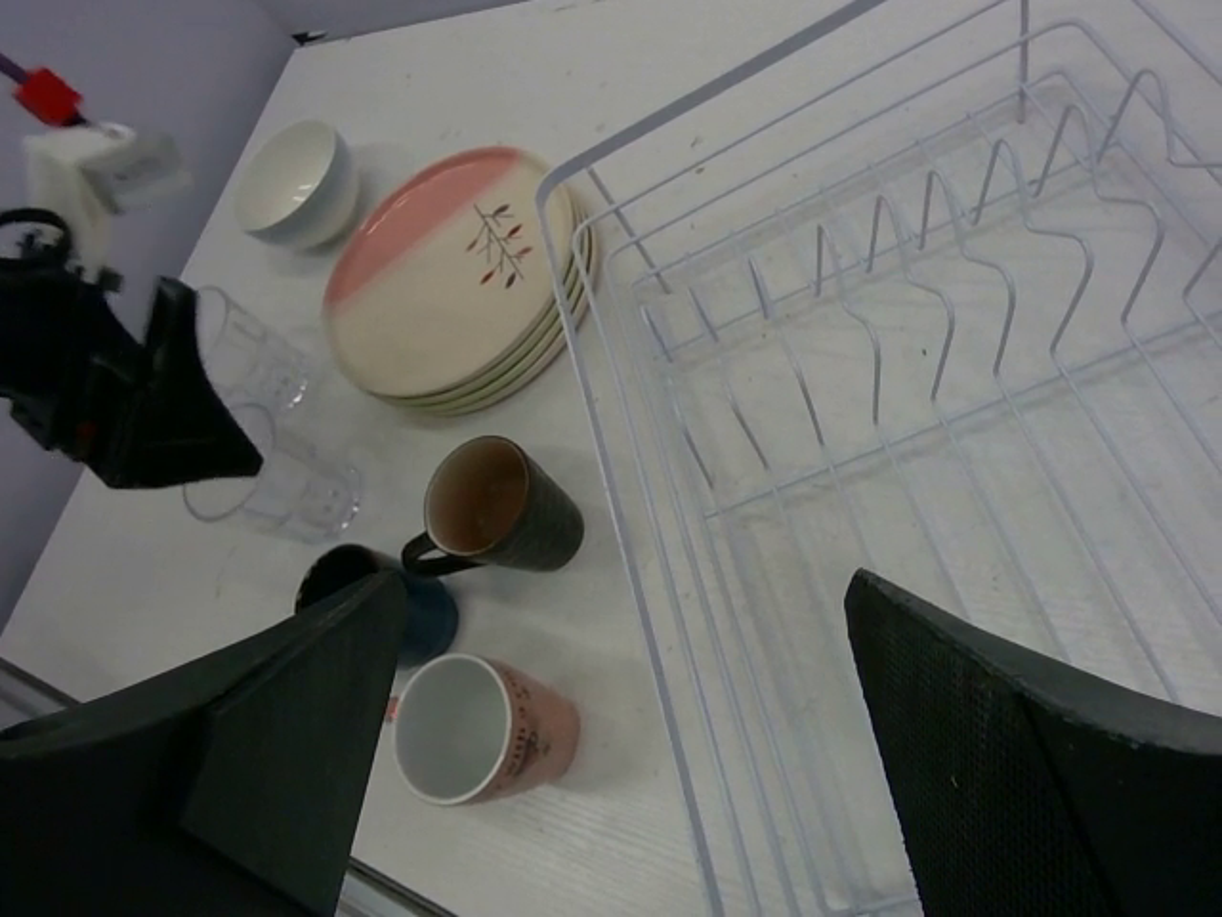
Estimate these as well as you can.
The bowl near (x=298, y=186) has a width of 10.7cm.
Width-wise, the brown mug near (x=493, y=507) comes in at 8.2cm.
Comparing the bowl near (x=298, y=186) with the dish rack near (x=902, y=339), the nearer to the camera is the dish rack.
